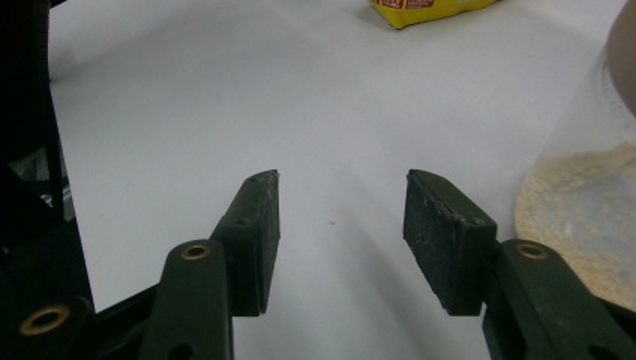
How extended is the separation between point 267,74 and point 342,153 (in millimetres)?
91

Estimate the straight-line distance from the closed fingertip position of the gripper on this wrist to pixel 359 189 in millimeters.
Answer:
50

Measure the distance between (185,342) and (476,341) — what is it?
108 millimetres

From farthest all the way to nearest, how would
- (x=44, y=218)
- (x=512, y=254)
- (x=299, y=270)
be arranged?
(x=44, y=218)
(x=299, y=270)
(x=512, y=254)

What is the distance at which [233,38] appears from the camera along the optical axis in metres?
0.259

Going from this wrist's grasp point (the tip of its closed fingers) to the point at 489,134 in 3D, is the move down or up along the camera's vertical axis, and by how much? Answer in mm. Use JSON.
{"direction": "up", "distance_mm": 29}

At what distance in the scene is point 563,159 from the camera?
0.145 meters

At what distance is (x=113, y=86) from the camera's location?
0.862 feet

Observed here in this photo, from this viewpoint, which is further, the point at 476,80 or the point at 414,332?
the point at 476,80

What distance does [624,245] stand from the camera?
122mm

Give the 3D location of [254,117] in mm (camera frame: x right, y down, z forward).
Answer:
(-40, -39, 206)

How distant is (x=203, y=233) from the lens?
0.169 meters

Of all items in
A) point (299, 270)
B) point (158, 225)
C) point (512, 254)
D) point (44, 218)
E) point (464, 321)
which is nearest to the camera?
point (512, 254)

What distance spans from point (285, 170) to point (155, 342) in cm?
13.4

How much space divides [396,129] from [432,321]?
0.096m

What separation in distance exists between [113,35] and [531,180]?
14.10 inches

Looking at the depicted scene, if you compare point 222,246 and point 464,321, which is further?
point 464,321

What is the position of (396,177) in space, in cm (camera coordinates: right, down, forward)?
(3.9, -0.1, 16.0)

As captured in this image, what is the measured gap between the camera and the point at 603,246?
12.3cm

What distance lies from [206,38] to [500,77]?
0.724 ft

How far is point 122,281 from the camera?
16.5 centimetres

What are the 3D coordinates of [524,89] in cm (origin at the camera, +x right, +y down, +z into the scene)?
(10.9, -4.8, 17.1)

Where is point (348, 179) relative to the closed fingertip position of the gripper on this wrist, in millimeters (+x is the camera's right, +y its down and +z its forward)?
(7, -7, 54)

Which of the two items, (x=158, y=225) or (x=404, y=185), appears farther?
(x=158, y=225)

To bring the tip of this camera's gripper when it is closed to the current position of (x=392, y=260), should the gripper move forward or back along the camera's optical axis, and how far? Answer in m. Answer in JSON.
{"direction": "forward", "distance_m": 0.027}

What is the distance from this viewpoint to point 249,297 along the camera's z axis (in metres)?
0.074

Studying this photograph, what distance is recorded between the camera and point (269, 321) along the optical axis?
13.7cm
